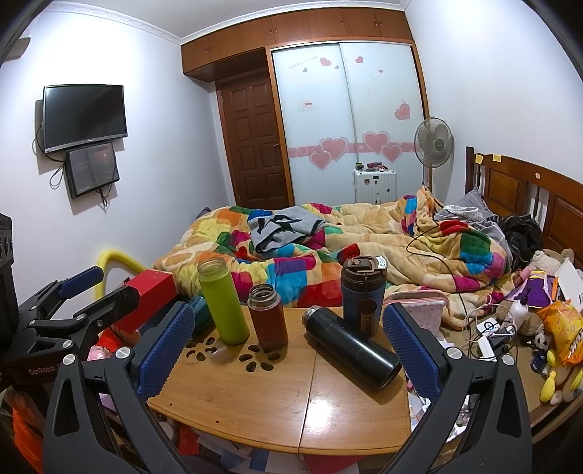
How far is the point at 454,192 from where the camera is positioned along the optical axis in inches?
61.39

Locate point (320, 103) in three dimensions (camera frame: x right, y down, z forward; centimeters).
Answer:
(34.4, -139.7, 194.5)

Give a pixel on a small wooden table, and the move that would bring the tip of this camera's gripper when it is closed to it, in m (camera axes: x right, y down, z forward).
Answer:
(255, 401), offset (-0.052, 0.227, 0.174)

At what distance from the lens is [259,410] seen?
0.933ft

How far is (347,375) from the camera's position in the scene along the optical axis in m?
0.33

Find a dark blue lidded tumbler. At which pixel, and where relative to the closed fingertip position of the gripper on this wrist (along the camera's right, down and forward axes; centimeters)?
(362, 294), offset (12.6, 5.0, 22.6)

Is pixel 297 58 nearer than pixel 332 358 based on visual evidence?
No

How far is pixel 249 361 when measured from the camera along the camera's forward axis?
0.39 m

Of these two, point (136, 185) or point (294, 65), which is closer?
point (136, 185)

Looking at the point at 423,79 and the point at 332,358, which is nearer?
the point at 332,358

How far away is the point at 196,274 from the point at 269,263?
27.1 cm

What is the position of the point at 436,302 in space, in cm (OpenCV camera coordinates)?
(41.4, 16.6, 50.4)

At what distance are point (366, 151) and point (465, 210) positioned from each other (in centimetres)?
158.3

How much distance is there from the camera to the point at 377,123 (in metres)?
1.91

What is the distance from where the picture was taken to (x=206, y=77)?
2.24 meters

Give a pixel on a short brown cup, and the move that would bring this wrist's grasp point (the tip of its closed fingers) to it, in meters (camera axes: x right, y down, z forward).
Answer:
[267,315], offset (-0.034, 0.091, 0.247)

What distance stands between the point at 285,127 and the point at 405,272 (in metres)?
1.97

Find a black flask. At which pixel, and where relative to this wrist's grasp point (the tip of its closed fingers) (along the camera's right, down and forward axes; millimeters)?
(352,346), offset (108, 135, 202)

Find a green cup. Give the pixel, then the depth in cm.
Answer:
(222,301), 39.4 cm

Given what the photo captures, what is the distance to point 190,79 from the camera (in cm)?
204.4

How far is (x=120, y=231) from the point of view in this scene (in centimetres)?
131.6

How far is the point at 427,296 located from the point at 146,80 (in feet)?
8.19
